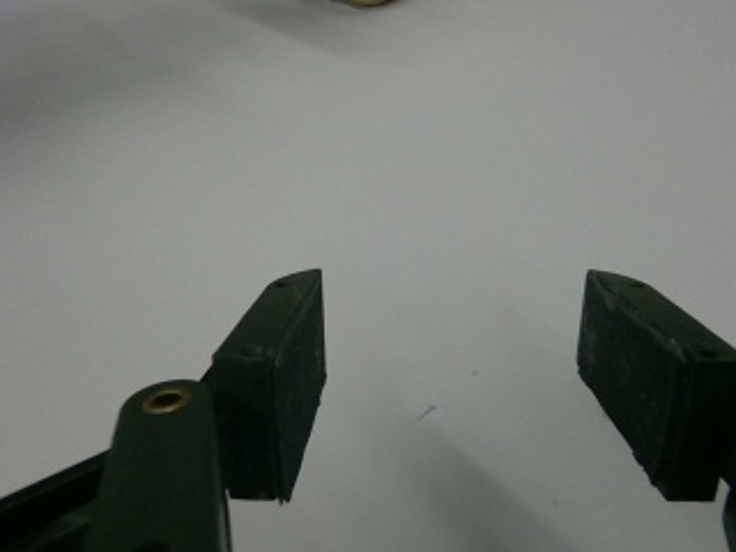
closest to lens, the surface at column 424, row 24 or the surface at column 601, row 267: the surface at column 601, row 267
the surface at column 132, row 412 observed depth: 67 mm
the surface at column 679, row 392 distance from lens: 67 mm
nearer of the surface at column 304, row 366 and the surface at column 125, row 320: the surface at column 304, row 366
